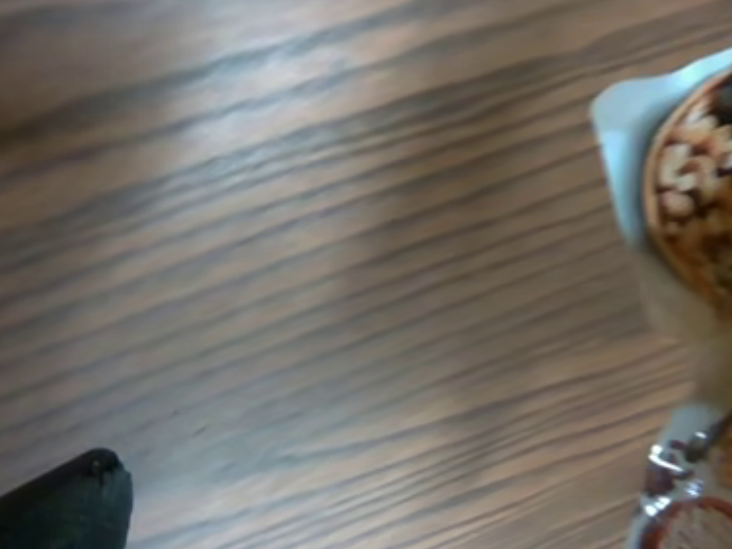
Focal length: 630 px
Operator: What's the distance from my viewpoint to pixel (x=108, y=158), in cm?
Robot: 15.0 cm or so.
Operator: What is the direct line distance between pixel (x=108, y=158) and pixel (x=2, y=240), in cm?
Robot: About 2.8 cm.
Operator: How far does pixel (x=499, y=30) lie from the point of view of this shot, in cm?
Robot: It's roughly 16.8 cm from the lens.
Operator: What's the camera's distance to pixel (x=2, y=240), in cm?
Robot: Estimated at 14.9 cm.
